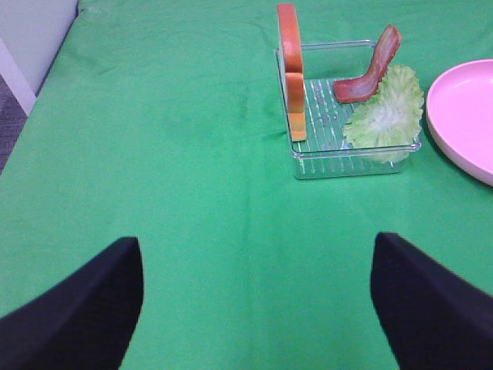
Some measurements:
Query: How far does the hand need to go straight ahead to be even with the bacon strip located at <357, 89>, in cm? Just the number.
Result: 42.6
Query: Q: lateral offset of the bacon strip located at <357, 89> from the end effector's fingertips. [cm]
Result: 14.1 right
